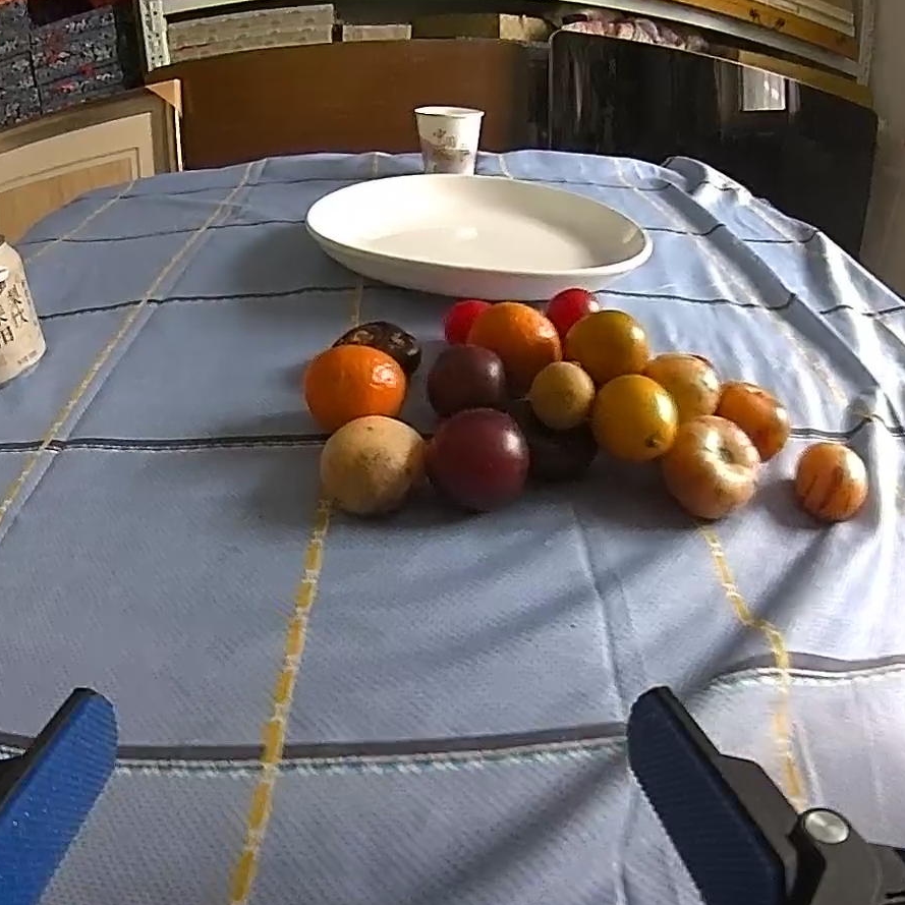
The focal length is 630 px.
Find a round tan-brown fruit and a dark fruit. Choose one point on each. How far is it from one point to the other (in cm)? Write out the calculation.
Round tan-brown fruit: at (371, 463), depth ~ 24.0 cm
Dark fruit: at (478, 459), depth ~ 23.4 cm
Difference in the image plane ~ 4.1 cm
Depth difference = 24.0 - 23.4 = 0.6 cm
Straight-line distance = sqrt(difference in the image plane**2 + depth difference**2) = sqrt(4.1**2 + 0.6**2) = 4.1 cm
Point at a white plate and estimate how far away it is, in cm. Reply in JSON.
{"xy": [490, 238], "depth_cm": 46.9}
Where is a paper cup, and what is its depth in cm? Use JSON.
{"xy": [450, 132], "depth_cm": 57.4}
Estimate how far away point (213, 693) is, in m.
0.188
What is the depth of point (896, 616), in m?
0.187
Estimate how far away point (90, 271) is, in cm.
47.6
